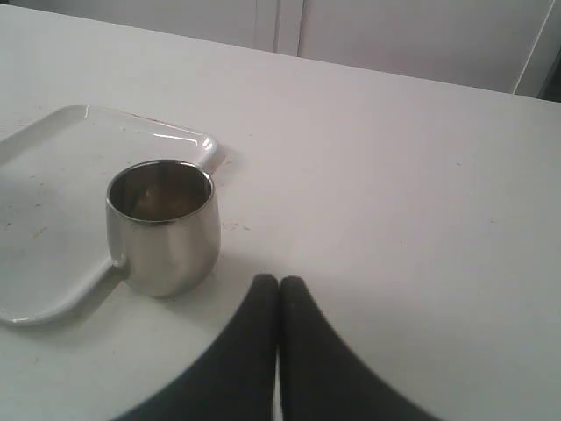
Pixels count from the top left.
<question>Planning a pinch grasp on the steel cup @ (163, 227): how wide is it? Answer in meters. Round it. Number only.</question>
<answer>0.07</answer>
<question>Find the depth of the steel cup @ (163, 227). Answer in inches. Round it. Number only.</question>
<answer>11</answer>
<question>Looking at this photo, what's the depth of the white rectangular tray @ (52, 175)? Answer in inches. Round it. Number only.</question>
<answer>16</answer>
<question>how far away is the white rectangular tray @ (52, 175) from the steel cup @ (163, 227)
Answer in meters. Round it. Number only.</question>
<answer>0.20</answer>
